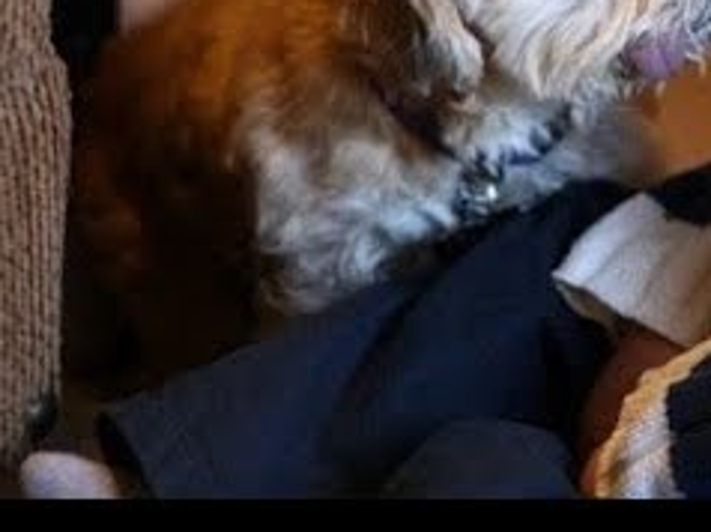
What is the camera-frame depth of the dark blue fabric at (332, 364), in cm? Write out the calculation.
Opposite edges: (107, 443), (626, 192)
Real span parallel to the image plane ≈ 33.2 cm
Span in the image = √((626 − 107)² + (443 − 192)²) = 577 px
Focal length ≈ 2470 px
Depth = focal length × real span / span in the image = 2470 × 33.2 / 577 = 142.1 cm
